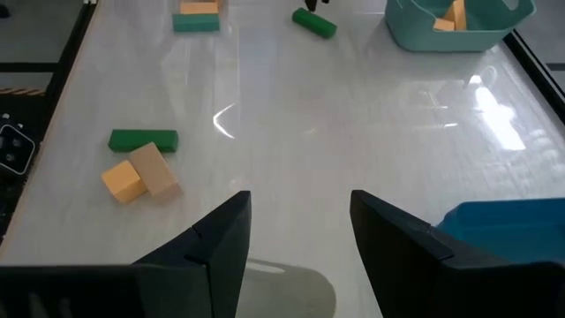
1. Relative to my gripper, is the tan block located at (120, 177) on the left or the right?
The side of the gripper that the tan block located at (120, 177) is on is the left.
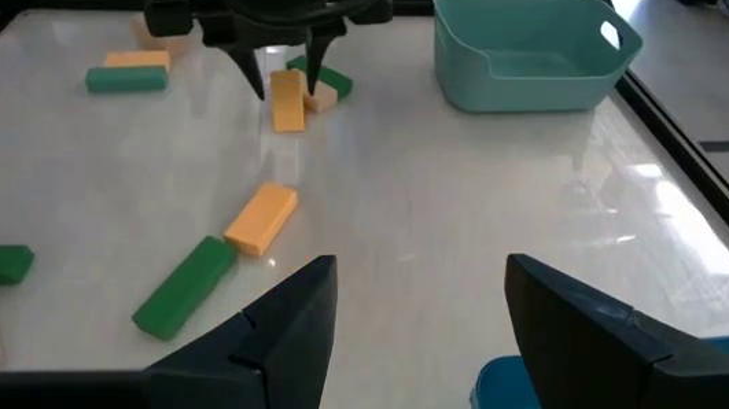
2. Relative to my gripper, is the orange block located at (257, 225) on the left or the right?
The side of the gripper that the orange block located at (257, 225) is on is the left.
